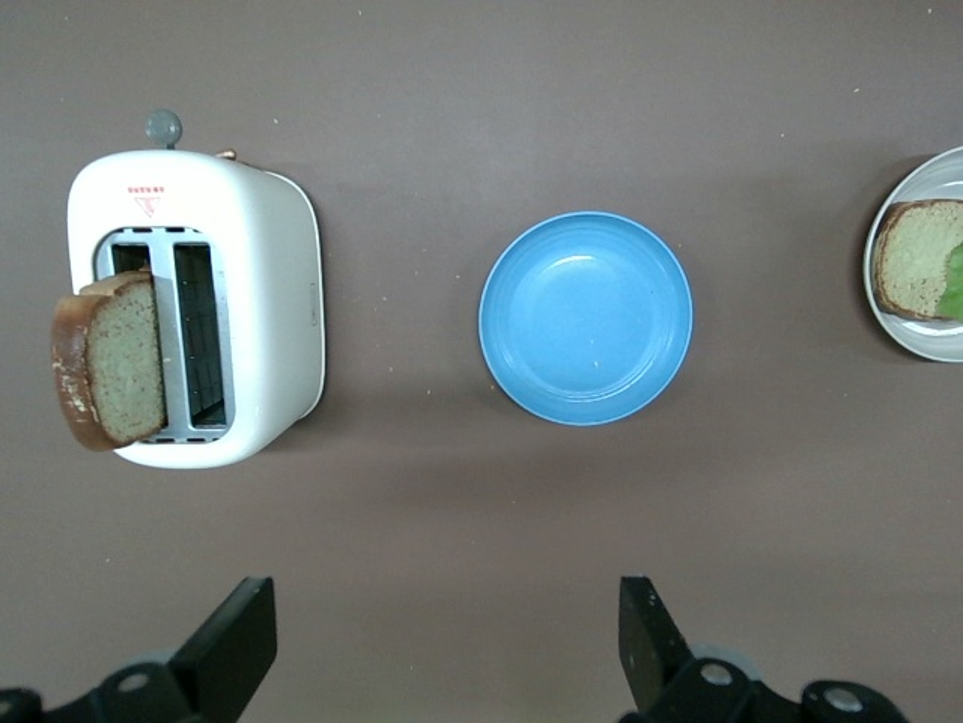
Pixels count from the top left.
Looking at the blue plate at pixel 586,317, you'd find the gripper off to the left in this shot.
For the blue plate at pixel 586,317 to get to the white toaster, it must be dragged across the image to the left.
